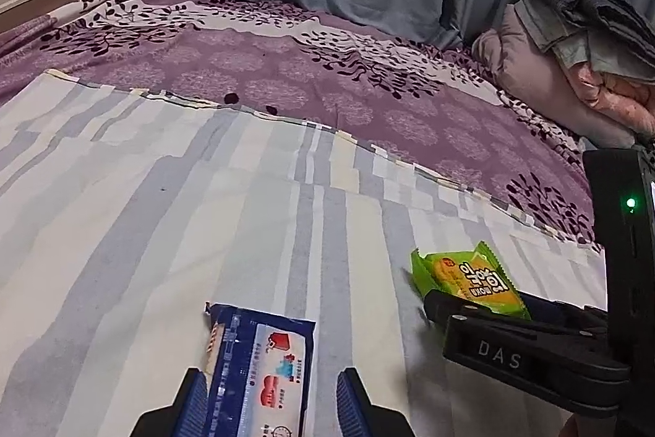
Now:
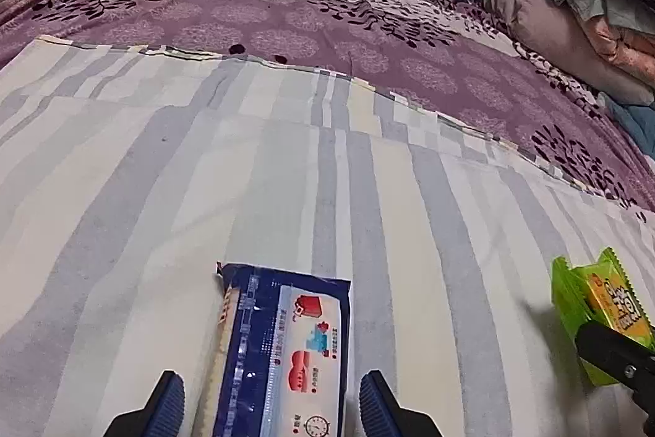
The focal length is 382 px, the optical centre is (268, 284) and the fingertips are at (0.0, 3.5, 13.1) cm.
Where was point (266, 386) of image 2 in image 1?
[242, 401]
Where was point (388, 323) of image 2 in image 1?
[348, 356]
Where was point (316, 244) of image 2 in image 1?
[290, 289]
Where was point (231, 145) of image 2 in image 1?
[221, 197]
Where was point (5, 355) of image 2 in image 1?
[27, 365]
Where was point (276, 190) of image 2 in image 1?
[258, 241]
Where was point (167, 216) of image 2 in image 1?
[166, 259]
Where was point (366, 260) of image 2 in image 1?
[332, 304]
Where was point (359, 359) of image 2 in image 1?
[321, 384]
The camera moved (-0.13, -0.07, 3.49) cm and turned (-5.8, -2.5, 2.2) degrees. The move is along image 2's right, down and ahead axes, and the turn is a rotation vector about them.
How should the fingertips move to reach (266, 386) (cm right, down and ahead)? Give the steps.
Match in image 1: (242, 401)
Lens distortion: too large to triangulate
Estimated depth: about 11.4 cm
Right of the camera = (x - centre x) * depth / focal length = (266 - 268) * 11.4 / 382 = -0.1 cm
Down from the camera = (y - centre y) * depth / focal length = (386 - 284) * 11.4 / 382 = 3.0 cm
Offset = (right, down, depth) - fingertips = (-0.1, 3.0, 11.4) - (0.0, 3.5, 13.1) = (-0.1, -0.5, -1.7) cm
Between the fingers? yes
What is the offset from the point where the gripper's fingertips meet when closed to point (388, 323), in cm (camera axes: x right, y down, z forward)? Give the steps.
Match in image 1: (348, 356)
Lens distortion: too large to triangulate
Estimated depth: about 16.1 cm
Right of the camera: about 5.3 cm
Down from the camera: about 1.7 cm
Offset = (right, down, depth) - fingertips = (5.3, 1.7, 16.1) - (0.0, 3.5, 13.1) = (5.3, -1.8, 3.0) cm
Between the fingers? no
